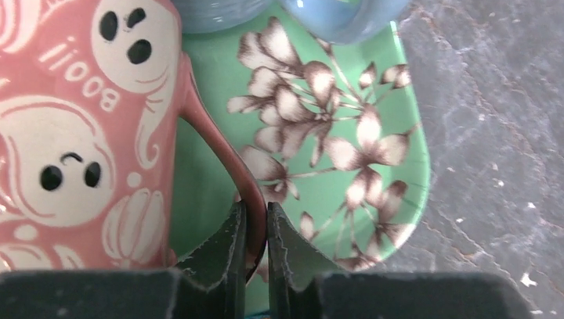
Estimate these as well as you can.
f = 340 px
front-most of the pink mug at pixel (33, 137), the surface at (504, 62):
The pink mug at pixel (33, 137).
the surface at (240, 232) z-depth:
10.5cm.
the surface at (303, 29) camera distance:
16.1cm.
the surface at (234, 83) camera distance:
15.5cm.
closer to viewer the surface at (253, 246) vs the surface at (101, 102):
The surface at (101, 102).
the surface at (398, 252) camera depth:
18.8cm.
